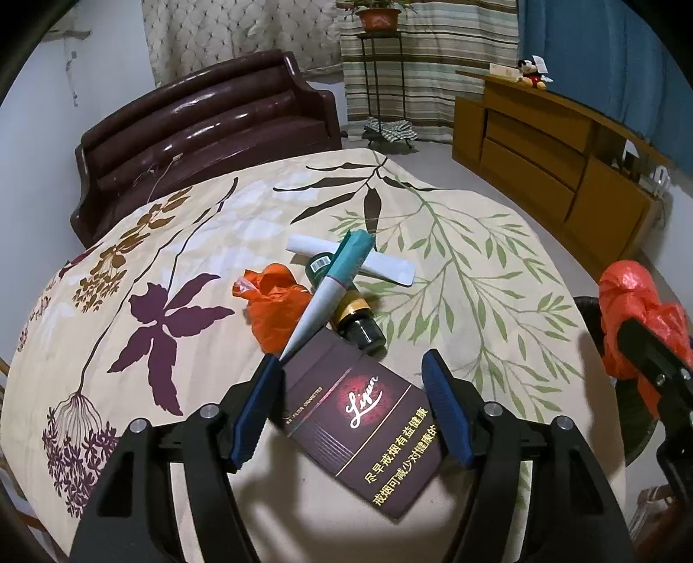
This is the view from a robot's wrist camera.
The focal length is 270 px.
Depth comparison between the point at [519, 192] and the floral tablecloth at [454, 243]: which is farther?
point at [519, 192]
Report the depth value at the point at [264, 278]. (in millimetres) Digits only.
145
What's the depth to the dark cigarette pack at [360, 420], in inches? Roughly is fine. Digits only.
4
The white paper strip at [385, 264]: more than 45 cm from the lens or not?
no
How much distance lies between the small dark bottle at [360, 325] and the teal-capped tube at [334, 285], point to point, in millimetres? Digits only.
25
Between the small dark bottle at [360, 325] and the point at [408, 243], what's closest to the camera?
small dark bottle at [360, 325]
